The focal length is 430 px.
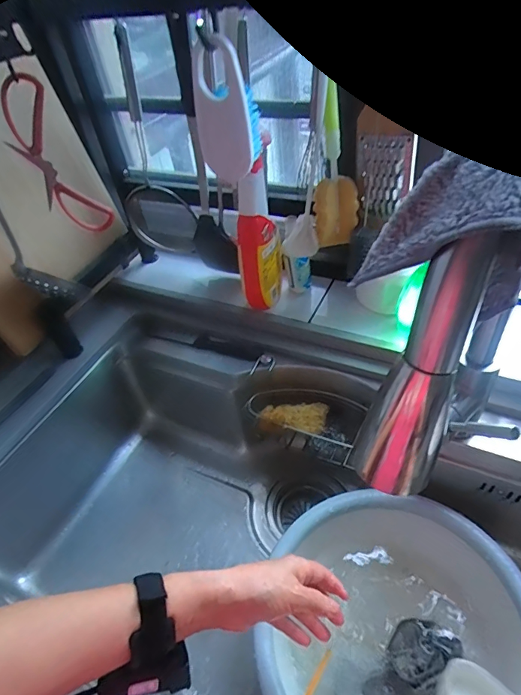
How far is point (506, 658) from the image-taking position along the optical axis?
541mm

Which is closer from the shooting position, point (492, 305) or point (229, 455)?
point (492, 305)

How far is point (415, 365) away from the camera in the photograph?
0.24 m

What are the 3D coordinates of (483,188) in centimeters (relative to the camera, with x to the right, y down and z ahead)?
(9.8, -7.0, 18.9)

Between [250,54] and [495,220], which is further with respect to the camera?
[250,54]

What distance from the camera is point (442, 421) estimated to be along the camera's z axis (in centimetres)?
25.7

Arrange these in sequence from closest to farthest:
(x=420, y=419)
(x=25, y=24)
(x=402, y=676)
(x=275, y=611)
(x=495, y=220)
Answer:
1. (x=495, y=220)
2. (x=420, y=419)
3. (x=275, y=611)
4. (x=402, y=676)
5. (x=25, y=24)

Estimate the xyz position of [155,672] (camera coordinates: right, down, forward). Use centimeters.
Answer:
(-8.8, 27.2, 36.0)

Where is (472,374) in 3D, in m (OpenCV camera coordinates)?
(0.232, 0.029, 0.471)

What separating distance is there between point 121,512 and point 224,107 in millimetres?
665

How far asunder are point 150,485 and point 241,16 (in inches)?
27.92

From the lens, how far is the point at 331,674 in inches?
20.40

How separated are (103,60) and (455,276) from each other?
0.79 m

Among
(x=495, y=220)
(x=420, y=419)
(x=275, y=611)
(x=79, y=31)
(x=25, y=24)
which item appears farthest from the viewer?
(x=79, y=31)

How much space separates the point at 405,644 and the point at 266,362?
16.11 inches

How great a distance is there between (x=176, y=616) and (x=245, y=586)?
6.0cm

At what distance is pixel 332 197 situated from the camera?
55.1 centimetres

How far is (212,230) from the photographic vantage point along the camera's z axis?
70.5cm

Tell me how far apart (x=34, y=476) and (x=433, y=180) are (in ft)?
2.32

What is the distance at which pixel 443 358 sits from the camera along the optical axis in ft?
0.76

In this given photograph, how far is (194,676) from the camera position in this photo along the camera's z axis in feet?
1.84

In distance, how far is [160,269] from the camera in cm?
84.4

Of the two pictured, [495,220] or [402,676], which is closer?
[495,220]
